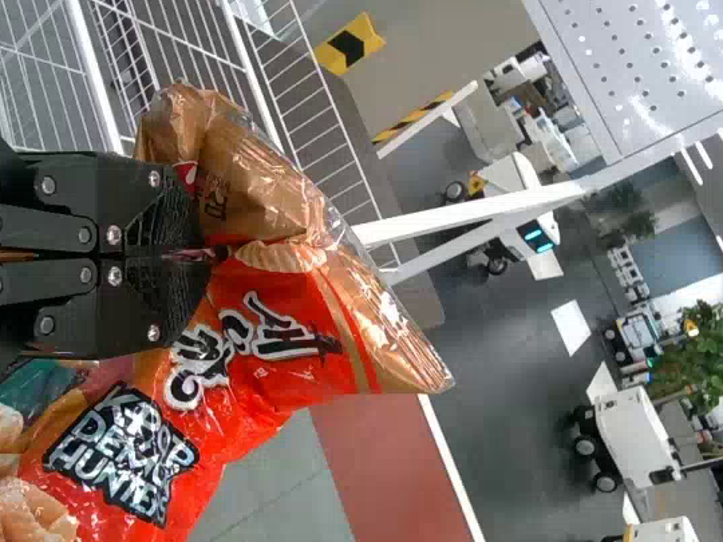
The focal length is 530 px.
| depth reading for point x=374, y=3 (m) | 1.8 |
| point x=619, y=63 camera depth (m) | 0.5 |
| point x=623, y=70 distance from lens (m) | 0.5 |
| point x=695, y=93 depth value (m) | 0.5 |
